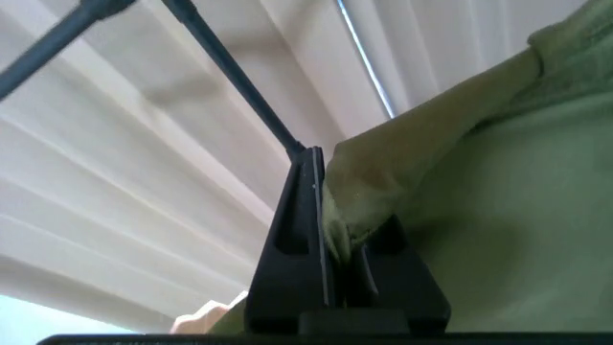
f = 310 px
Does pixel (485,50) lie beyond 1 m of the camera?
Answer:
no
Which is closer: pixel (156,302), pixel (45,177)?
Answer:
pixel (45,177)
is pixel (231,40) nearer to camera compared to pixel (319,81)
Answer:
yes
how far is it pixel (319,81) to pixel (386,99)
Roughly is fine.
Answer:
0.15 m
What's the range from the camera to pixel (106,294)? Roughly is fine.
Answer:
1.07 m
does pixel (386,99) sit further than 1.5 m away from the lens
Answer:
no
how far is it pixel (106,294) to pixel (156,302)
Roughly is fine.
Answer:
0.19 m
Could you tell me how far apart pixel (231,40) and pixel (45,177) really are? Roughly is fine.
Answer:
0.54 m
